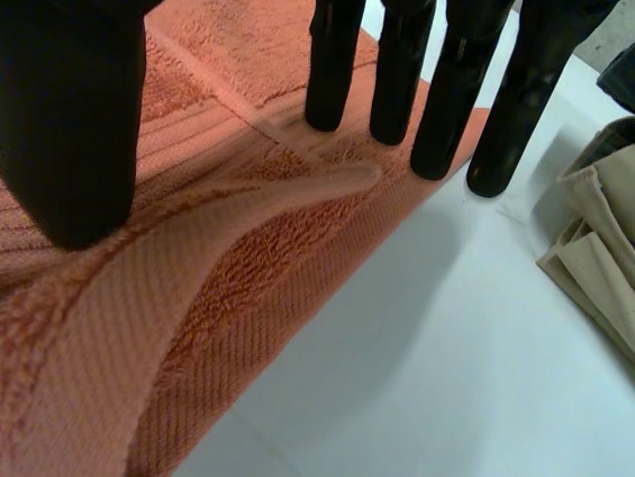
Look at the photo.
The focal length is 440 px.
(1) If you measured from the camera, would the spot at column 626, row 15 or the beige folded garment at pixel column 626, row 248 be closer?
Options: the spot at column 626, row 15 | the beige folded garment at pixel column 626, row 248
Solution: the beige folded garment at pixel column 626, row 248
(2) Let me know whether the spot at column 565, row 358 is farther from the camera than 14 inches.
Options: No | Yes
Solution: No
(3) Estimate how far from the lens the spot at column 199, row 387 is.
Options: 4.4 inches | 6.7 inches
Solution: 4.4 inches
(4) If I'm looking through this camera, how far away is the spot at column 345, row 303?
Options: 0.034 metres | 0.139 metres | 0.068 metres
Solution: 0.139 metres
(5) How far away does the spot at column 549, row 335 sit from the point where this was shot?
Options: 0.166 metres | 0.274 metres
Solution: 0.166 metres
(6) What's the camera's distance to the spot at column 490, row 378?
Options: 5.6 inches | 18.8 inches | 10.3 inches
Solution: 5.6 inches
